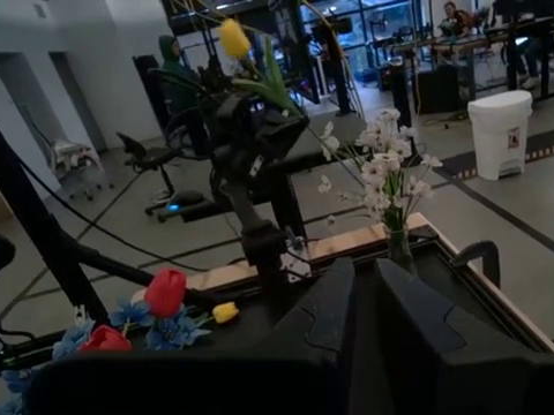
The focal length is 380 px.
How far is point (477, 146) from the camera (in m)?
2.988
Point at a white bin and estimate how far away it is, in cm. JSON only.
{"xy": [500, 131], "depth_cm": 277.2}
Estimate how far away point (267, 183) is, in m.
1.254
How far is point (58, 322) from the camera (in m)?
2.433
